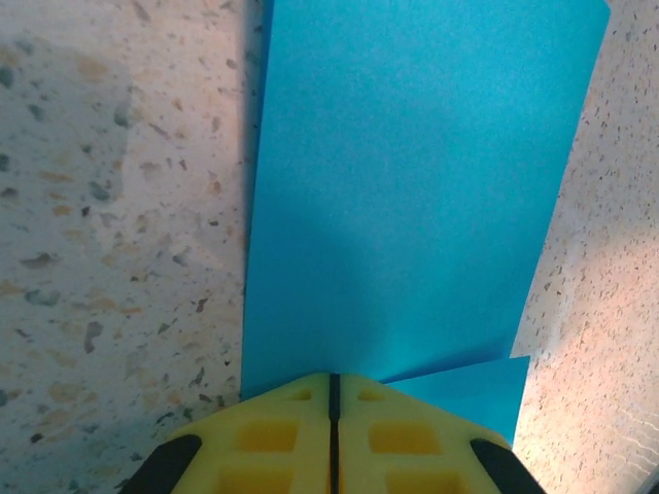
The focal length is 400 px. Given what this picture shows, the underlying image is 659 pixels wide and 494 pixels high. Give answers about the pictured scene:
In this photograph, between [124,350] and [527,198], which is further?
[527,198]

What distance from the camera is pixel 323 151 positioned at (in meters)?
0.08

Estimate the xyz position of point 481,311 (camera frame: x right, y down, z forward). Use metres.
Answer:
(0.048, 0.020, 0.125)

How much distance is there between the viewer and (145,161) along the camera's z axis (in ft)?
0.20

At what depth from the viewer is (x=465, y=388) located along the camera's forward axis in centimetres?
12.5

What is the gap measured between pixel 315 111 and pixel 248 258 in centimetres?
3.0

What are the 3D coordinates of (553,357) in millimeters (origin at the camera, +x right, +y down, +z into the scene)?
(96, 48, 171)

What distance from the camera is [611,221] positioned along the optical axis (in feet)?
0.57

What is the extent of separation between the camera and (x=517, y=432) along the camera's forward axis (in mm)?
166

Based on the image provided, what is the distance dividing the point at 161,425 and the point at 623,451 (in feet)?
1.10

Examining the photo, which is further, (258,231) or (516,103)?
(516,103)

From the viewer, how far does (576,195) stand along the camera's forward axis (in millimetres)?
148

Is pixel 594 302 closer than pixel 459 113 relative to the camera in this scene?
No

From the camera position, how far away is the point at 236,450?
0.06 m

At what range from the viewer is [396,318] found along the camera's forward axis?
0.10 m

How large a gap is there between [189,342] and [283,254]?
2.3 cm

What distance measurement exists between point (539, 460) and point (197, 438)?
0.19m

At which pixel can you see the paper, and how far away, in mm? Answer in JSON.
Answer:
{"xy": [412, 175], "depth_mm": 92}
